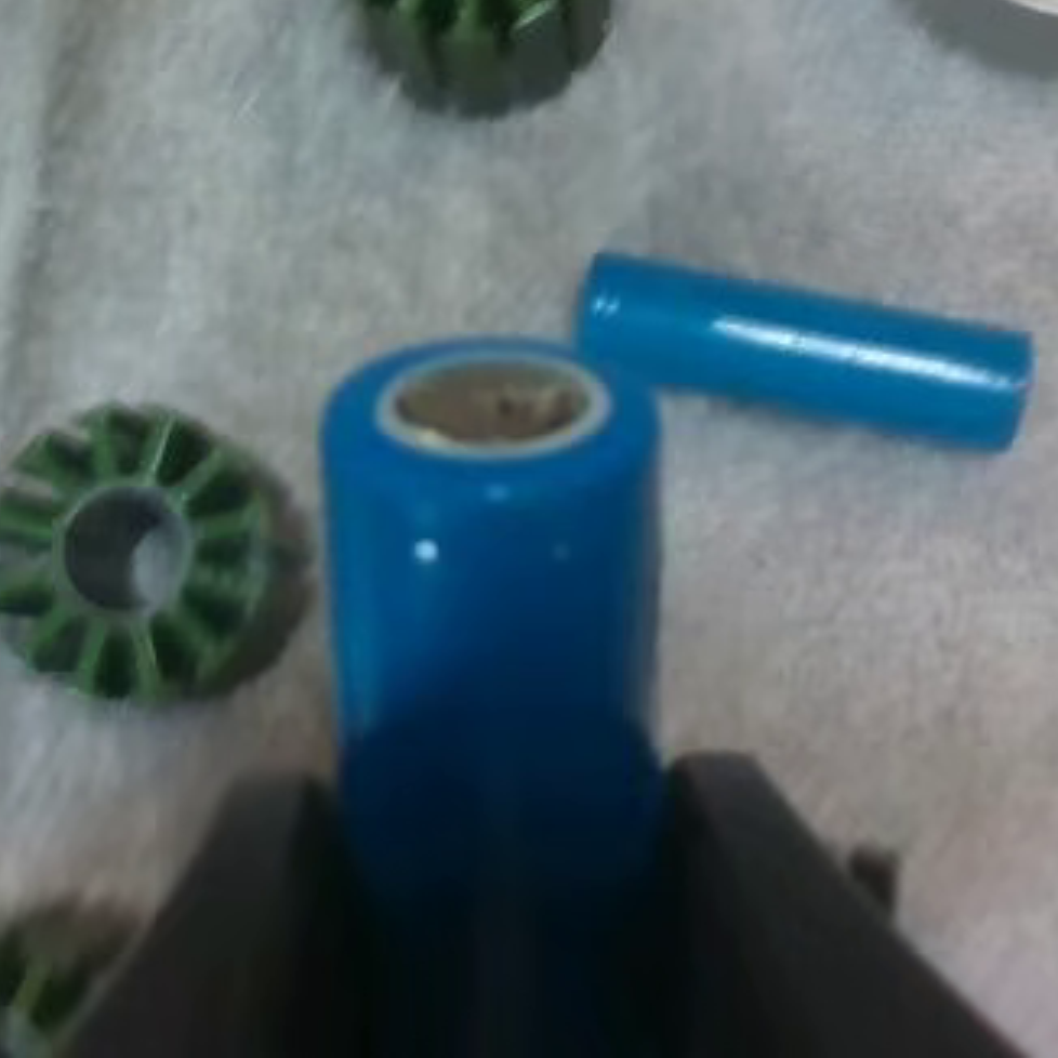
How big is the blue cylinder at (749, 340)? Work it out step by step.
Actual size ≈ 6.1 cm
Endpoints: (582, 308), (1028, 395)
Size in the image = sqrt((1028 - 582)^2 + (395 - 308)^2) = 454 px
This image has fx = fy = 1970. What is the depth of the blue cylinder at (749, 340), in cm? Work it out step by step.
Distance from the camera = focal length * actual size / size in the image = 1970 * 6.1 / 454 = 26.5 cm
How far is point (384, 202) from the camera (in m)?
0.296
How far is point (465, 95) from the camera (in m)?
0.288
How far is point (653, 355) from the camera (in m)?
0.277
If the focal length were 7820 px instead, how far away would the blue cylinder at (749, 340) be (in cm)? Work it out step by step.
Distance from the camera = focal length * actual size / size in the image = 7820 * 6.1 / 454 = 105.1 cm
